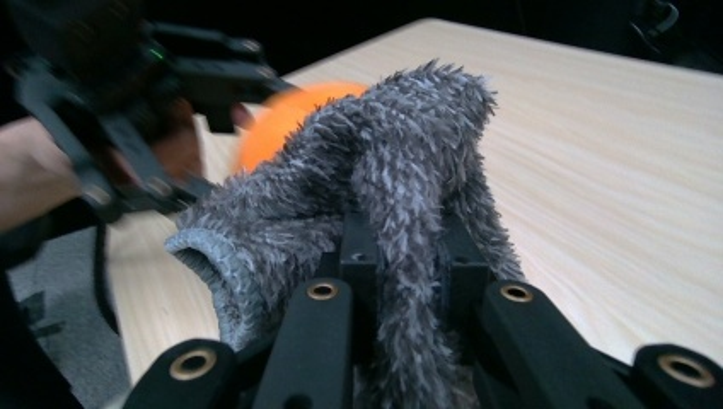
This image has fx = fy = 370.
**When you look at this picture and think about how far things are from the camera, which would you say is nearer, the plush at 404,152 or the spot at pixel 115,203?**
plush at 404,152

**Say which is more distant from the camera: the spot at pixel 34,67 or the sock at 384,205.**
spot at pixel 34,67

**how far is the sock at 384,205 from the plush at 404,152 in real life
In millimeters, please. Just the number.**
13

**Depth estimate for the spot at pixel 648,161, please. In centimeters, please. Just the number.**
31.3

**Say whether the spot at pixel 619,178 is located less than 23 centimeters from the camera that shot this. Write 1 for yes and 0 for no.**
0

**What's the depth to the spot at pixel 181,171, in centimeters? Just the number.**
21.1

